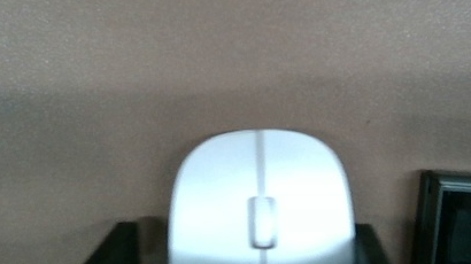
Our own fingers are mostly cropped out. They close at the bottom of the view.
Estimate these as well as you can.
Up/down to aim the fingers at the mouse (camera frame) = up
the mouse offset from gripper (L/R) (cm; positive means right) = 0.8
